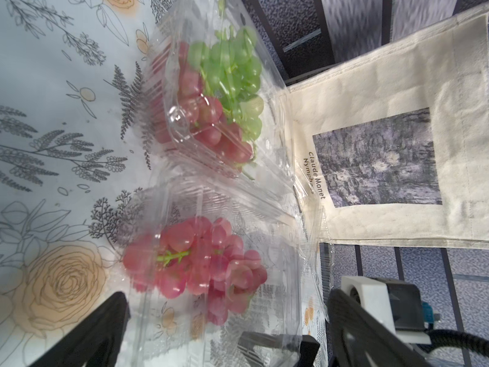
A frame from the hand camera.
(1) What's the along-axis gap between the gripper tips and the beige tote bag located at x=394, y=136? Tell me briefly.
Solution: Something like 24.9 cm.
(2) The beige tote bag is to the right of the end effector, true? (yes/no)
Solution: yes
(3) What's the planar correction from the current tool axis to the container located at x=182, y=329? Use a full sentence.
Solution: It's 3.5 cm left and 8.8 cm down in the gripper's frame.
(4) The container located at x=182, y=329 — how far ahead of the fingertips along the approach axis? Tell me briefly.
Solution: That'd be 3.7 cm.
